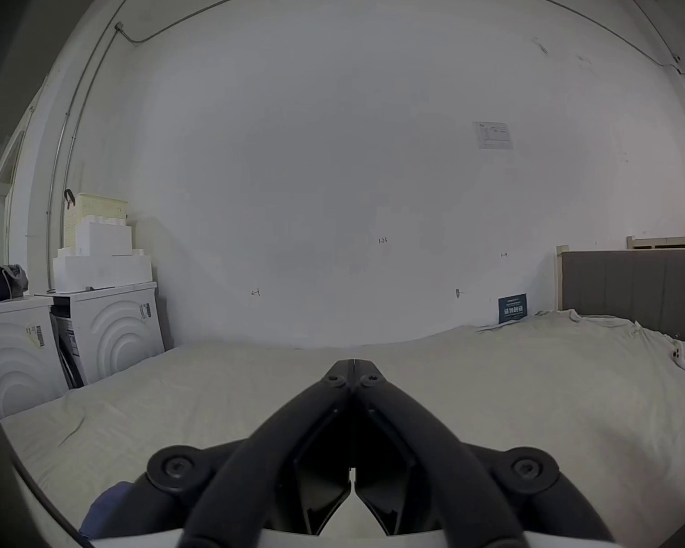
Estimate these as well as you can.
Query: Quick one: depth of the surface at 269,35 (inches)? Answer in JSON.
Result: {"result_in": 42.6}
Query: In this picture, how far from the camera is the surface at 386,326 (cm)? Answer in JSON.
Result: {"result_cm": 116.2}
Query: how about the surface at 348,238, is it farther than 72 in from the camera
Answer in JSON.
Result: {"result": false}
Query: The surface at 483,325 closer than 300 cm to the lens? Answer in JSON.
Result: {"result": true}
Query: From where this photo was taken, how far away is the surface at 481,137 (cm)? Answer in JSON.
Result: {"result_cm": 105.3}
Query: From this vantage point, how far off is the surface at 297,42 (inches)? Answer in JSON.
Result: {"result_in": 42.4}
